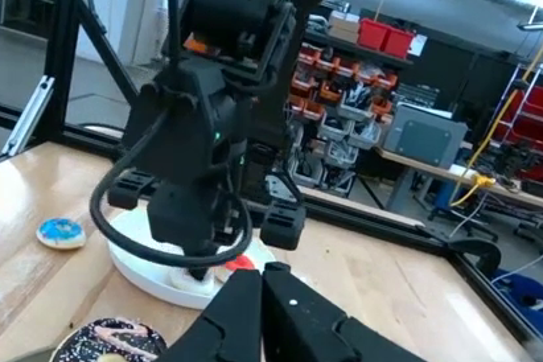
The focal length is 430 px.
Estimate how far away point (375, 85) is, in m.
2.084
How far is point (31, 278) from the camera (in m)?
0.379
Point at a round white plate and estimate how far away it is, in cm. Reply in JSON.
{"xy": [145, 274], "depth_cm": 41.6}
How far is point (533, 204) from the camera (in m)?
2.214
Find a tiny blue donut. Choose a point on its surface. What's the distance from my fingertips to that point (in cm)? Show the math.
Where the fingertips would meet: at (259, 279), depth: about 10.9 cm
Tiny blue donut: at (61, 235), depth: about 44.0 cm
Forward = object depth - fingertip depth = 44.0 - 10.9 = 33.1 cm
Right of the fingertips: about -17.2 cm
Down from the fingertips: about 1.2 cm
Total distance = sqrt(forward^2 + right^2 + down^2) = sqrt(33.1^2 + (-17.2)^2 + 1.2^2) = 37.3 cm
